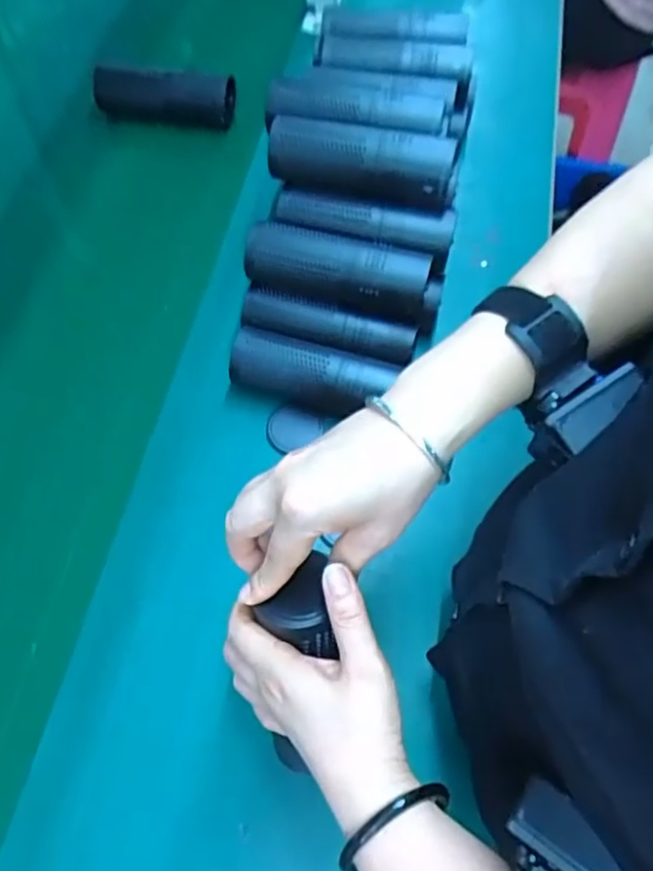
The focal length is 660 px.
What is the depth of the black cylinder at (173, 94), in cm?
80.9
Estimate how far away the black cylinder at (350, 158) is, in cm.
58.3
